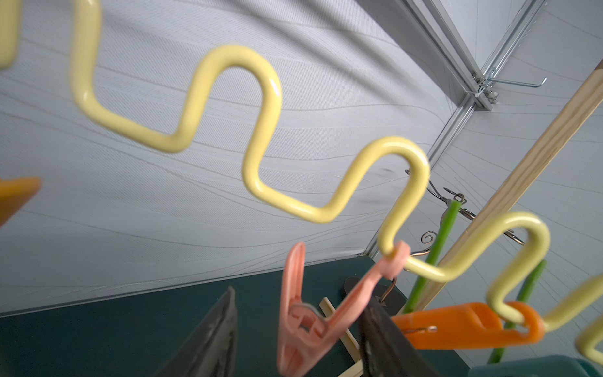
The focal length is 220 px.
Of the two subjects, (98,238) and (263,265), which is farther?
(263,265)

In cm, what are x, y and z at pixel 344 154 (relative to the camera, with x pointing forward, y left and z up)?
(48.7, -9.5, 7.2)

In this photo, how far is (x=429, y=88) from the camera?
1.703 ft

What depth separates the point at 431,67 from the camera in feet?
1.572

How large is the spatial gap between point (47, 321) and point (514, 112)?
1.000 meters

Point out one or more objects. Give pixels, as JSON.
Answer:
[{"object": "clothes hanger", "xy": [241, 55]}]

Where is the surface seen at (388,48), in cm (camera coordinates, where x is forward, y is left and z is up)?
(39.3, -15.7, 23.7)

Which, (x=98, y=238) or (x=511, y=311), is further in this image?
(x=98, y=238)

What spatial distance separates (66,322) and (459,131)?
0.934 metres

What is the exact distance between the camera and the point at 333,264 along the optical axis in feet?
2.181

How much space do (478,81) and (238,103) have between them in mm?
540

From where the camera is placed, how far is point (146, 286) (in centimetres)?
38.6

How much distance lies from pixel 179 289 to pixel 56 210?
8.53 inches

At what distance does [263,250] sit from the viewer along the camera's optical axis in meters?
0.517

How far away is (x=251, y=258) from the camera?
0.505 metres

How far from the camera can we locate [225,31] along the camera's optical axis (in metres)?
0.258

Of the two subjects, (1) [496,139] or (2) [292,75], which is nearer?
(2) [292,75]

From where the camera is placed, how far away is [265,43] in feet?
0.944
